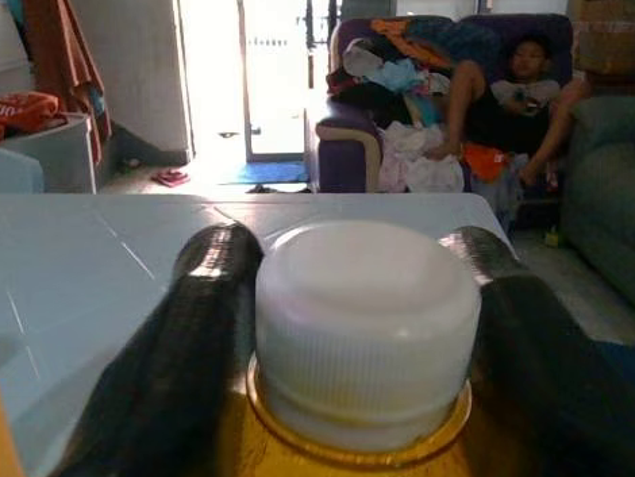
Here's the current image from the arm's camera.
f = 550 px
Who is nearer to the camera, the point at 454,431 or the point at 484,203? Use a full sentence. Measured from the camera, the closer of the point at 454,431 and the point at 484,203 is the point at 454,431.
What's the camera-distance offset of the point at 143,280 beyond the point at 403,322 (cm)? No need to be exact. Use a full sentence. The depth gap between the point at 403,322 and the farther point at 143,280 is 40 centimetres.
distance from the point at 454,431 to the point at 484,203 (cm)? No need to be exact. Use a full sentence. The straight-line distance between the point at 454,431 and the point at 484,203 is 59 centimetres.
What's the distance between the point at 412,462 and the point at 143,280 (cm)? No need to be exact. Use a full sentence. The estimated distance from the point at 143,280 to the point at 412,462 is 43 centimetres.
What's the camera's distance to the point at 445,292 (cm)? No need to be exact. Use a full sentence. Measured from the camera, the point at 445,292 is 7 centimetres away.
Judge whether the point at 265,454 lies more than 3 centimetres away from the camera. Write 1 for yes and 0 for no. 1
